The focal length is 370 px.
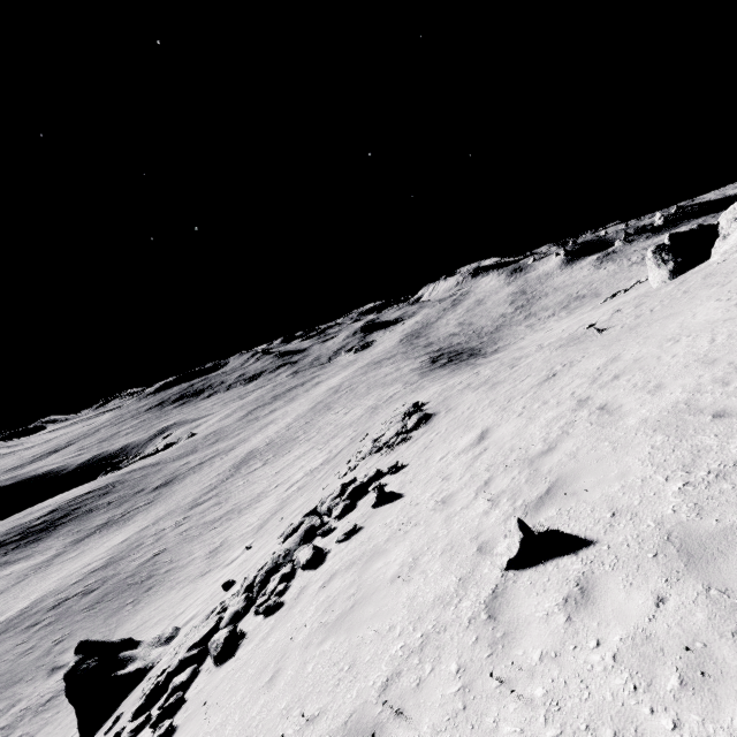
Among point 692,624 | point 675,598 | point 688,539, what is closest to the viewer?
point 692,624

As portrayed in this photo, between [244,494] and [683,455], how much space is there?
32.4 metres

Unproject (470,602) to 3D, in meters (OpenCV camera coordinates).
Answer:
(1.38, 3.18, 5.00)

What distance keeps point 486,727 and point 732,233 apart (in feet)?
88.0

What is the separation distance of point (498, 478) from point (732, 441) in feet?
13.2

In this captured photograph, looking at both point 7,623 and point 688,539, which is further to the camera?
point 7,623

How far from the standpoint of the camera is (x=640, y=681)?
2.97 m

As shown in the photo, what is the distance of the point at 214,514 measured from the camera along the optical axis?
3023 cm

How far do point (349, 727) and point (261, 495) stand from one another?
27.8 m

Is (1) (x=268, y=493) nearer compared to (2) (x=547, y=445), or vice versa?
(2) (x=547, y=445)

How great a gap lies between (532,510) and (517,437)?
12.7ft

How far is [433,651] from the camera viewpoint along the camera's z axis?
4590 mm

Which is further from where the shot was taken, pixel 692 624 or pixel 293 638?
pixel 293 638

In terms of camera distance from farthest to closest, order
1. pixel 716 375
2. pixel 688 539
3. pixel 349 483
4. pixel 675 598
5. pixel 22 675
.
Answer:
pixel 22 675
pixel 349 483
pixel 716 375
pixel 688 539
pixel 675 598

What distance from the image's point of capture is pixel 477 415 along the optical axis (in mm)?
14617

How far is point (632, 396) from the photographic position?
8.18 meters

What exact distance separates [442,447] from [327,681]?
885cm

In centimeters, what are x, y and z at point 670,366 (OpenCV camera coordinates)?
(712, -4, 868)

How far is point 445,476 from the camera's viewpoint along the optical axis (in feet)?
34.1

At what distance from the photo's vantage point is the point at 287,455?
3853cm

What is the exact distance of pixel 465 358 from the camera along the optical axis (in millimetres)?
46375

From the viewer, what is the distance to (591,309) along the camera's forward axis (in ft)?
136

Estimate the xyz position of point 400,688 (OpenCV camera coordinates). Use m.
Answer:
(0.38, 3.79, 4.37)
